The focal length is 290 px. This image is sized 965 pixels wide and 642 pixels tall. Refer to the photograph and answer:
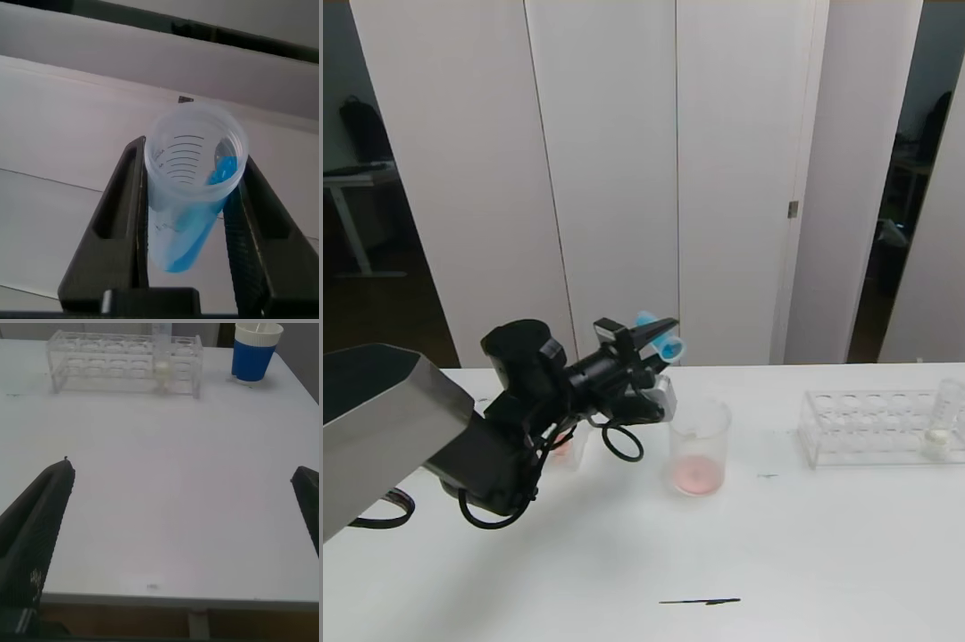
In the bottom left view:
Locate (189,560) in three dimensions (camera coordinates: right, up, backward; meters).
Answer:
(0.027, -0.069, -0.256)

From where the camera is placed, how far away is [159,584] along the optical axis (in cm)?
23.9

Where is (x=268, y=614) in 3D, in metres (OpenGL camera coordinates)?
(0.095, -0.115, -0.248)

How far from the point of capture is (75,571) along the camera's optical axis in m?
0.245

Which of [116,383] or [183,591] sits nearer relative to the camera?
[183,591]

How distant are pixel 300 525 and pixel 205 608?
13.0 cm

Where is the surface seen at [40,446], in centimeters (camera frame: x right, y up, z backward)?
(-15.2, 4.6, -36.7)

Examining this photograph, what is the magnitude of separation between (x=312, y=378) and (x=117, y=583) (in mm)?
1657

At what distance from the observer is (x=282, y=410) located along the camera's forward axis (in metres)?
0.453

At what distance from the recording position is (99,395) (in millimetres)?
467

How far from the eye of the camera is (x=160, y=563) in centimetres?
25.3

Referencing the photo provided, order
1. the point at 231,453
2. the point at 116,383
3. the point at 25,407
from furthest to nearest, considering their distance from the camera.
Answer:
the point at 116,383 > the point at 25,407 > the point at 231,453

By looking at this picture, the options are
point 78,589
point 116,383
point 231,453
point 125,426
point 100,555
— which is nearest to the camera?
point 78,589

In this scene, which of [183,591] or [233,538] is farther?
[233,538]

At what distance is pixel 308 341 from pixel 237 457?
54.72 inches

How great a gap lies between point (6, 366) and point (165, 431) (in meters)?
0.361

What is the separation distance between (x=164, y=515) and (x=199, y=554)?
0.055m

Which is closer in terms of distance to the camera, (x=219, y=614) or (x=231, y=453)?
(x=219, y=614)

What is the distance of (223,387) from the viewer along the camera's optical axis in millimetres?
503

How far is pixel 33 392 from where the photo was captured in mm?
468

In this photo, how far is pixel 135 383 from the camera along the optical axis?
1.582 ft

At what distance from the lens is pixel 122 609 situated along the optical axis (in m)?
0.247

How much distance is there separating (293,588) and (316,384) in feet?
5.259
